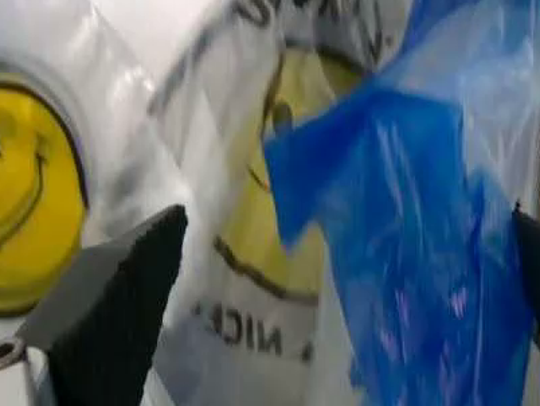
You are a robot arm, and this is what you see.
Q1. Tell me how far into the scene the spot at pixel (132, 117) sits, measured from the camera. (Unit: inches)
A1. In camera coordinates, the spot at pixel (132, 117) has a depth of 16.4 inches.

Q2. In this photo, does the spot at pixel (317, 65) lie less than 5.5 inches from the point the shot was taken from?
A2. no

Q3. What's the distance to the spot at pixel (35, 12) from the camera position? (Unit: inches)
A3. The range from the camera to the spot at pixel (35, 12) is 14.4 inches.

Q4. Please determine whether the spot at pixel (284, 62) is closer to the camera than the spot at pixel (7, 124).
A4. yes

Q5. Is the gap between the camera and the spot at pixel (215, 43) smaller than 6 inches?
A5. no

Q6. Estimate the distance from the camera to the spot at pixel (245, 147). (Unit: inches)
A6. The distance between the lens and the spot at pixel (245, 147) is 9.2 inches.

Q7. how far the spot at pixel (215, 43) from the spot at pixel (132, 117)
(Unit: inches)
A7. As the crow flies, the spot at pixel (215, 43) to the spot at pixel (132, 117) is 7.6 inches.

